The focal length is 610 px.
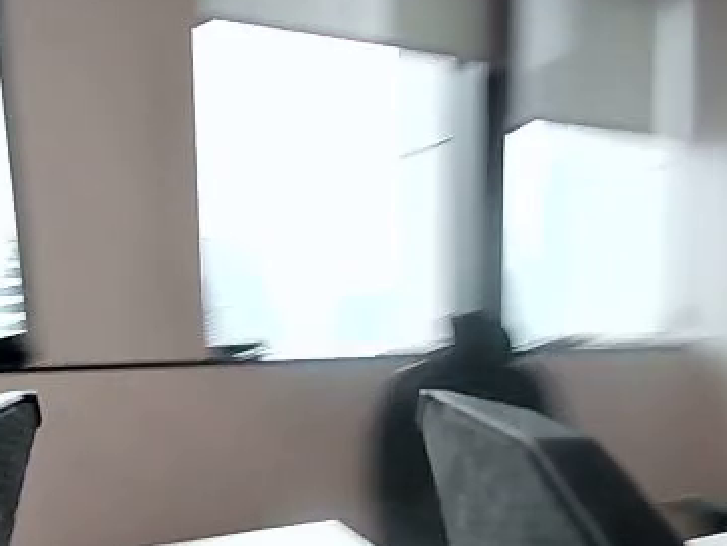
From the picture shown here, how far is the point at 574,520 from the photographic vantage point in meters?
0.066

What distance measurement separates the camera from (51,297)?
1.370 m

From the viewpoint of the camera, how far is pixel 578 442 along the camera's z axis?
0.077 meters

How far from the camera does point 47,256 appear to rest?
137.7cm
